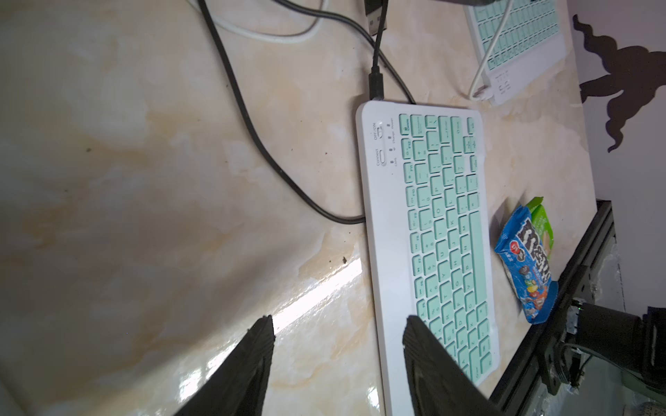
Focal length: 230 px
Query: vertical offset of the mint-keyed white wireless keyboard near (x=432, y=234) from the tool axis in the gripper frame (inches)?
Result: down 0.9 in
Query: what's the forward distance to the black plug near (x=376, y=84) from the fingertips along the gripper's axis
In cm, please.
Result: approximately 11.4 cm
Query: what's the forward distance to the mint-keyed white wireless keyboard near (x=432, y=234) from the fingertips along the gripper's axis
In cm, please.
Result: approximately 9.7 cm
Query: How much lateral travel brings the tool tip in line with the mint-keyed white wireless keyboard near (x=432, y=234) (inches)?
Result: right 3.1 in
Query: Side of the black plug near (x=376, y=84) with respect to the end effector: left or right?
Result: right
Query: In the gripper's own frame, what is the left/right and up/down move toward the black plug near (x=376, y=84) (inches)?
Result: right 1.1 in, up 3.2 in
